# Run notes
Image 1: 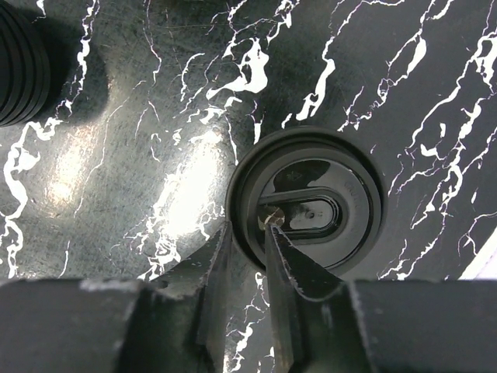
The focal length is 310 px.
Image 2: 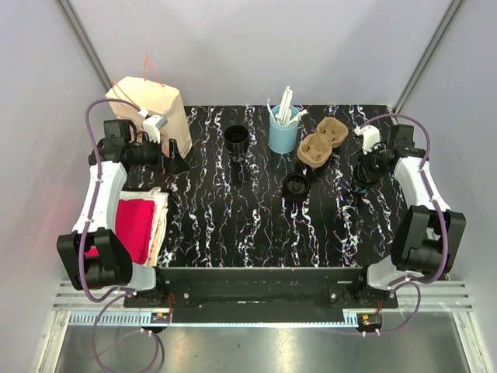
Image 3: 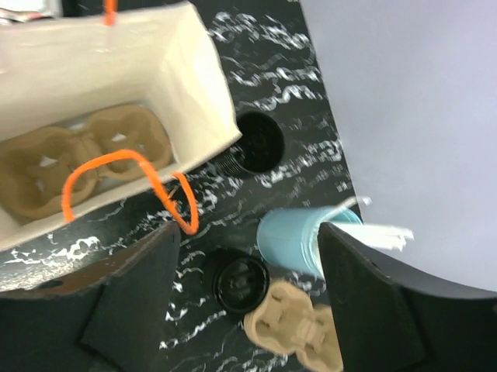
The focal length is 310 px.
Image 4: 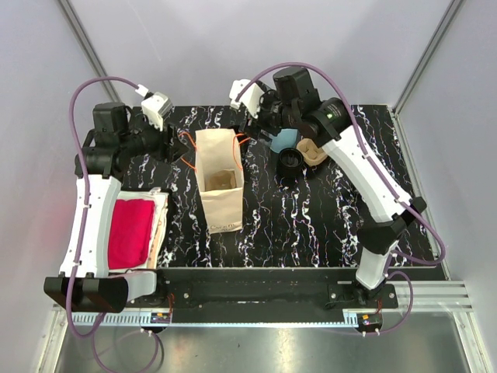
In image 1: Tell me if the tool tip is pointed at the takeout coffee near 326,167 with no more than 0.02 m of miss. nope
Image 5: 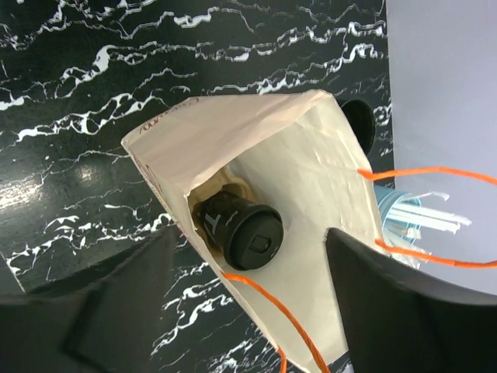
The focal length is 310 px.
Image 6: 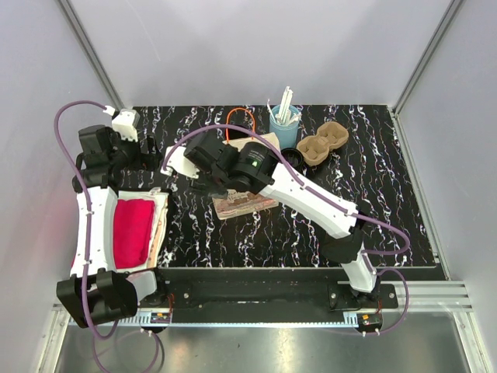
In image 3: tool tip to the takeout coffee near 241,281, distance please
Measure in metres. approx. 0.337 m
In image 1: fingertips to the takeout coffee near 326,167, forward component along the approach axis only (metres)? approx. 0.026 m
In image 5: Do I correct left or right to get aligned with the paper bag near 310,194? right
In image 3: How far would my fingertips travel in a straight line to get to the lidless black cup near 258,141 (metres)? approx. 0.333 m
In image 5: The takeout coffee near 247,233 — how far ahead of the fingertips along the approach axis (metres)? approx. 0.107 m
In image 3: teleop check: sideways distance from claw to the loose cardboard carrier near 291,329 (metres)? right: 0.069 m
